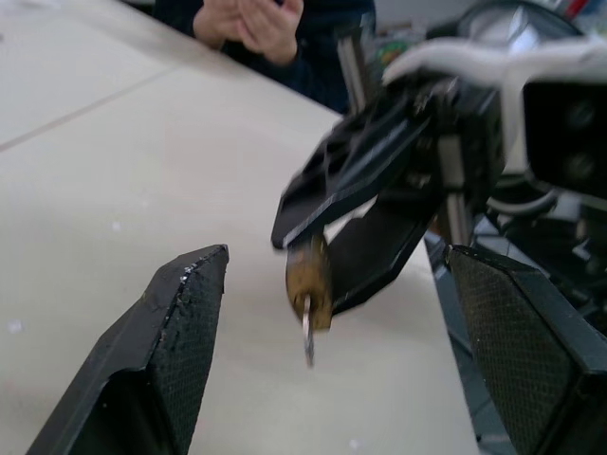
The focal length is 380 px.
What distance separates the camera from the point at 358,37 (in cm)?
12.5

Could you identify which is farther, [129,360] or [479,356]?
[479,356]

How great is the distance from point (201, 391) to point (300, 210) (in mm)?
48

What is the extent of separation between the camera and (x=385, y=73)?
143mm

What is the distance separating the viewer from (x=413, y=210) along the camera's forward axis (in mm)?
144

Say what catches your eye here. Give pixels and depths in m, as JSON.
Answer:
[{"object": "padlock", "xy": [309, 280], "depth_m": 0.093}]

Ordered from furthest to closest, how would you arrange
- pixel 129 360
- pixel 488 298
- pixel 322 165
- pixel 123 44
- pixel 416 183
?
pixel 123 44, pixel 416 183, pixel 322 165, pixel 488 298, pixel 129 360

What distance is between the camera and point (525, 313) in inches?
2.71

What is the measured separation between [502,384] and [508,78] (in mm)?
100

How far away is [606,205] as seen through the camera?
11.3 cm

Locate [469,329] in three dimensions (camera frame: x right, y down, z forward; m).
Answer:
(0.042, 0.025, 0.093)

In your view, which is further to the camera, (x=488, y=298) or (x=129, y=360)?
(x=488, y=298)

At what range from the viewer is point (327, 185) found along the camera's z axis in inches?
3.95

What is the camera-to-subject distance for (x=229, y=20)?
55.9 cm

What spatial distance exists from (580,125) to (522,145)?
24mm

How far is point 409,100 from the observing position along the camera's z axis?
126 mm

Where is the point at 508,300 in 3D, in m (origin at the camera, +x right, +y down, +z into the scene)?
(0.041, 0.014, 0.074)

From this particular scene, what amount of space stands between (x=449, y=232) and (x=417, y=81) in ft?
0.189
